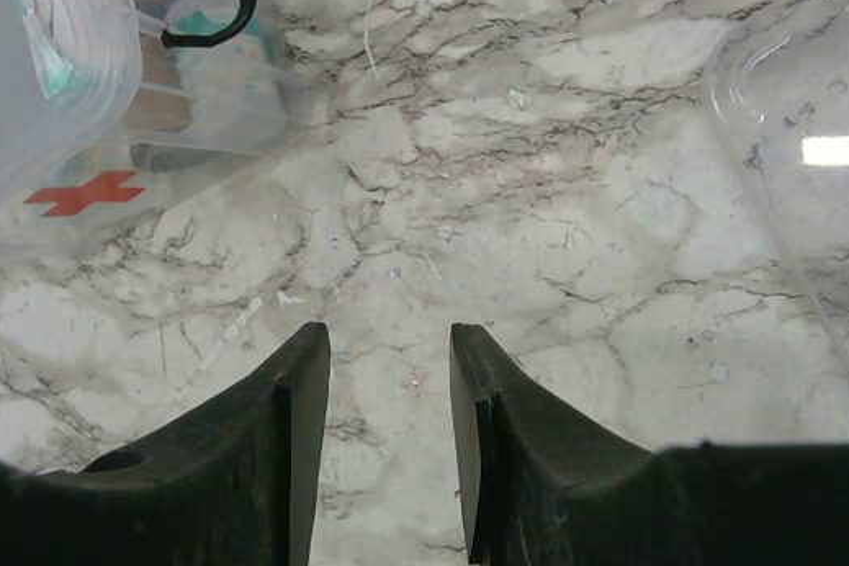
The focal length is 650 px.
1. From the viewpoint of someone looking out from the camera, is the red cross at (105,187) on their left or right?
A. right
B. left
B. left
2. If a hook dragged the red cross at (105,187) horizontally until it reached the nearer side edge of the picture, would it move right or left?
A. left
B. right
A. left
